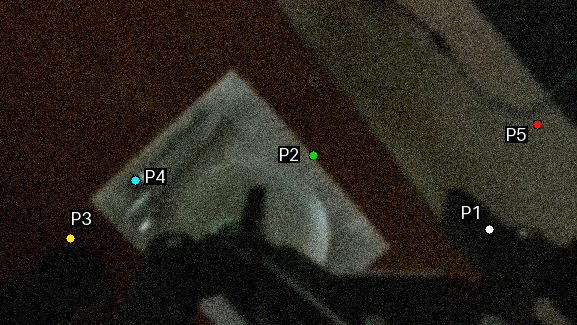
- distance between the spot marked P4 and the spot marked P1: 45.5 cm
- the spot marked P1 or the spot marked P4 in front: the spot marked P1
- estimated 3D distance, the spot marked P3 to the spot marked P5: 148.6 cm
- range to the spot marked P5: 124.7 cm
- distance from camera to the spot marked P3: 48.8 cm
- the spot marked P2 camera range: 47.5 cm
